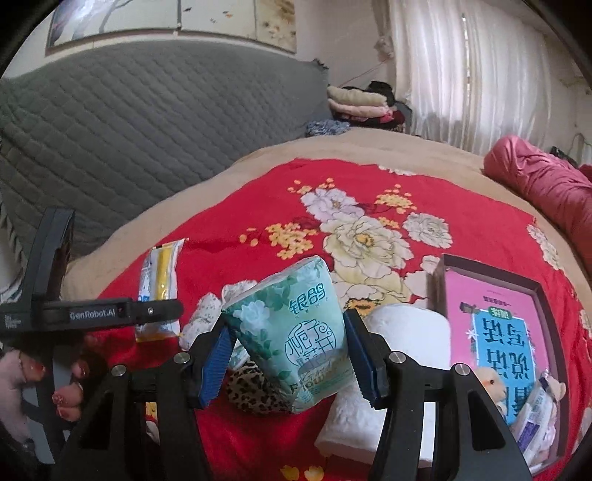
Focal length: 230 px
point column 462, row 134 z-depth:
181cm
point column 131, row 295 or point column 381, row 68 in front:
point column 131, row 295
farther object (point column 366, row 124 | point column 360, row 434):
point column 366, row 124
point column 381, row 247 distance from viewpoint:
35cm
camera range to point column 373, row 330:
17cm
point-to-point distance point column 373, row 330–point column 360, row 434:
9cm
